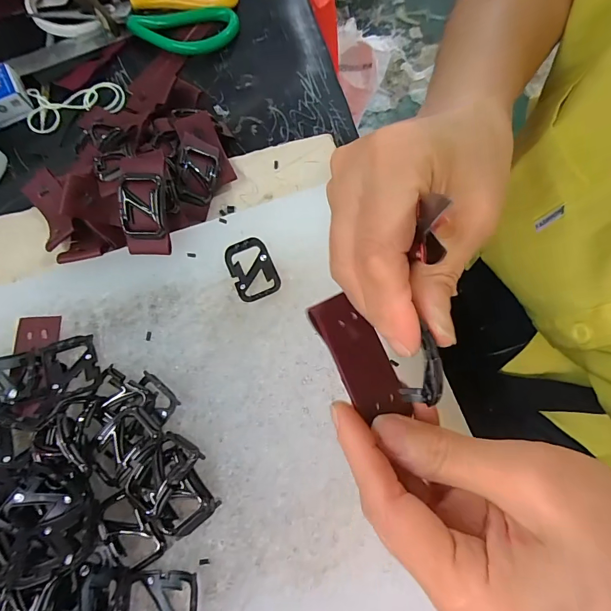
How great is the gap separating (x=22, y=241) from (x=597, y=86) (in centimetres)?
37.6

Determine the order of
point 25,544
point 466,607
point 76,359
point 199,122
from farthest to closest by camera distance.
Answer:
point 199,122 → point 76,359 → point 25,544 → point 466,607

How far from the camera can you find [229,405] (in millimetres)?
219

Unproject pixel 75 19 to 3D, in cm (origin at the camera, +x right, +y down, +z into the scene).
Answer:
(-22.1, -27.5, 36.2)

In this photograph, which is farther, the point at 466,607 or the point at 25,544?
the point at 25,544

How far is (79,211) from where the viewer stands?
0.24 m

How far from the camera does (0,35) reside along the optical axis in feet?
1.26

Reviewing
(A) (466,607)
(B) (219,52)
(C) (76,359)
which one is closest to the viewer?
(A) (466,607)

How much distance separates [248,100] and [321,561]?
0.35m

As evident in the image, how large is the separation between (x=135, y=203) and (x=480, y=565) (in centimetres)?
24.2

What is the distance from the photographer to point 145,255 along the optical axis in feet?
0.81

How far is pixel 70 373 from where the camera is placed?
0.22 metres

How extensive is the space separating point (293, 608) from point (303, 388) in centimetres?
10.8

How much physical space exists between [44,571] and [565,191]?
339 mm

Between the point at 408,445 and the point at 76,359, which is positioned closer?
the point at 408,445

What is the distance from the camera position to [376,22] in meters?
1.47

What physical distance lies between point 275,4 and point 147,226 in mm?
301

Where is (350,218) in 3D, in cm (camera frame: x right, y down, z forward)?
(1.7, -3.3, 14.5)

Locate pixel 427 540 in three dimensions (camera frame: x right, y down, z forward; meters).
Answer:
(0.040, 0.076, 0.122)

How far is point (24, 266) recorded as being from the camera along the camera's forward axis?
0.892 ft

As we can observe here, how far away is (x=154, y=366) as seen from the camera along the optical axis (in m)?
0.23

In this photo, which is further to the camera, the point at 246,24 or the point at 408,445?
the point at 246,24

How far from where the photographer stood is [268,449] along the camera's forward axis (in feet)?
0.69
